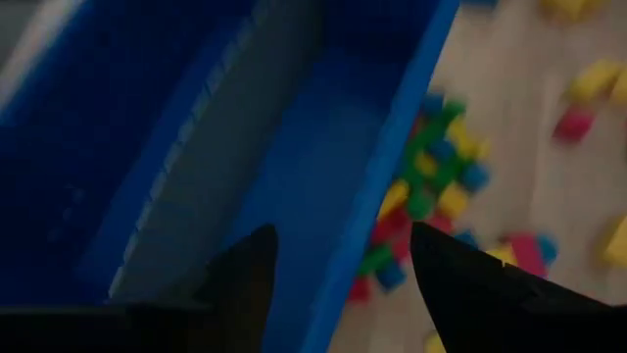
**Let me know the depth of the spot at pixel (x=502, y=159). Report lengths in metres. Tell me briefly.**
0.456 m from the camera.

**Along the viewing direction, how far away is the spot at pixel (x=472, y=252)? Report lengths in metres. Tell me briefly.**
Looks like 0.082 m.

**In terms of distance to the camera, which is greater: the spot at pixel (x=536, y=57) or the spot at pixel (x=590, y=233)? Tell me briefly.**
The spot at pixel (x=536, y=57) sits farther back.

